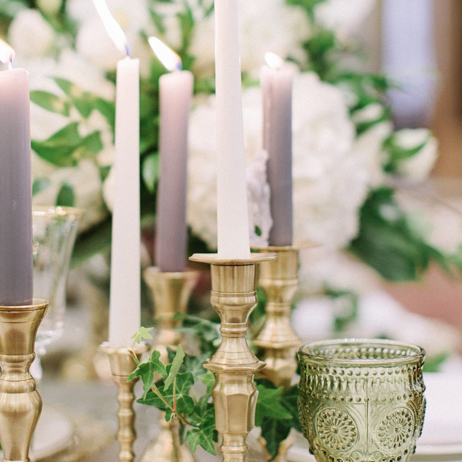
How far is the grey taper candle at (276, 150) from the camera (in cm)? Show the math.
Edges: (276, 56), (276, 246)
Physical size: about 12.9 cm
Apparent size = 246 - 56 = 190 px
Focal length: about 960 px
Distance from the camera = focal length * physical size / apparent size = 960 * 12.9 / 190 = 65.2 cm
